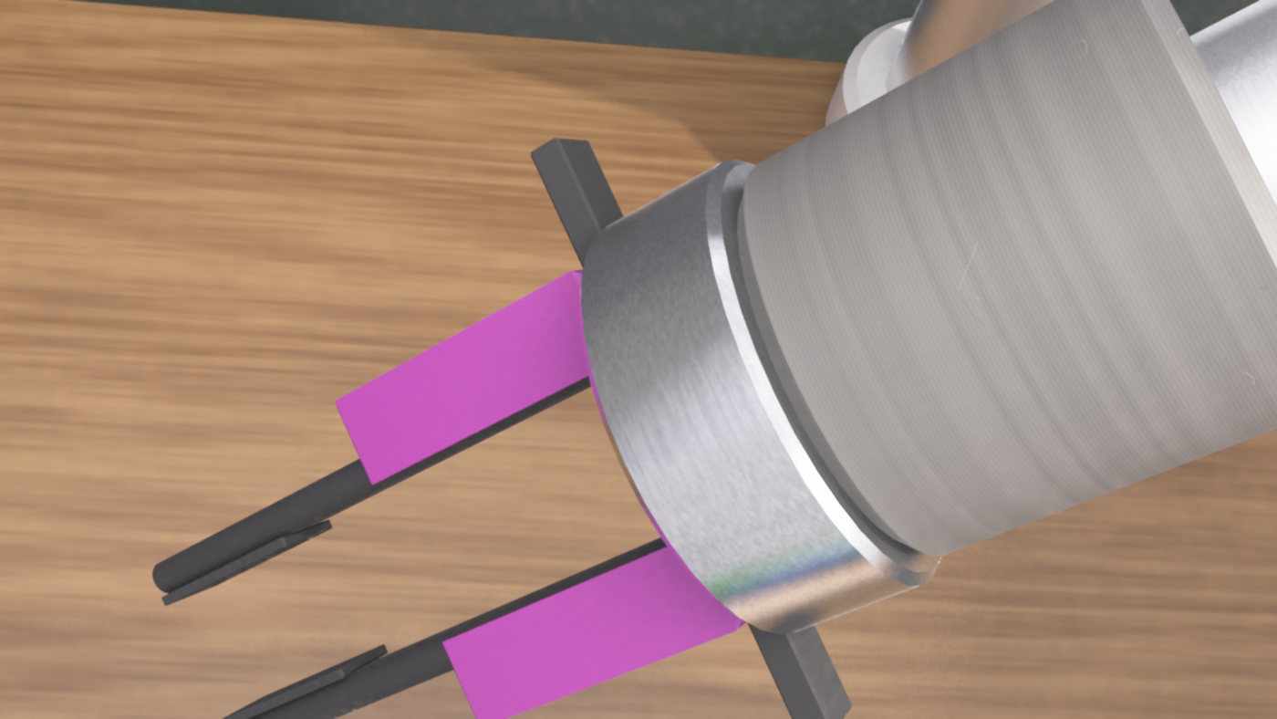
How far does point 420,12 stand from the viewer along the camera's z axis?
56.0 cm

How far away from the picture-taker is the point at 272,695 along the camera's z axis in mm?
258

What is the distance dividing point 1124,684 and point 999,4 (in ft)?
0.72

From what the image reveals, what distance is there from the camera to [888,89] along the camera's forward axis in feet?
1.50

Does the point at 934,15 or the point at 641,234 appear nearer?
the point at 641,234

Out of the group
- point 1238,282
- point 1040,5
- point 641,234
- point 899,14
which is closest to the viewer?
point 1238,282

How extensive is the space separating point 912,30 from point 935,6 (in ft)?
0.07

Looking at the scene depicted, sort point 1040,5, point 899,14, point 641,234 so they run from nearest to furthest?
point 641,234
point 1040,5
point 899,14

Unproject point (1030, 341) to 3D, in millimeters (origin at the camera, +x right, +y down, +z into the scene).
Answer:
(49, -2, 163)

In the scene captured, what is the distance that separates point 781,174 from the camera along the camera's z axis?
18.8 centimetres

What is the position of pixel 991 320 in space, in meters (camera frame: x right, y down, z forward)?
(0.044, -0.005, 0.164)

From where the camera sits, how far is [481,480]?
16.76 inches

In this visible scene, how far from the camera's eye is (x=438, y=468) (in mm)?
426

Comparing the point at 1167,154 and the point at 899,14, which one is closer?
the point at 1167,154

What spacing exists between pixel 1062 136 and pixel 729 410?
0.180 feet

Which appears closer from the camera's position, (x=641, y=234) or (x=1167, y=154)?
(x=1167, y=154)

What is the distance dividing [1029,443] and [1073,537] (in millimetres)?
290

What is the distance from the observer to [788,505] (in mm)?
177

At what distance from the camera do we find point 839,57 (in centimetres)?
58.3

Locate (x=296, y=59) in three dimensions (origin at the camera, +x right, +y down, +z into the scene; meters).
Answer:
(-0.126, -0.110, 0.480)

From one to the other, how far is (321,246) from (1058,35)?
0.33m

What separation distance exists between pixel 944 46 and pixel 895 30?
0.06 metres

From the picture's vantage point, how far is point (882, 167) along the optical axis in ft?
0.57
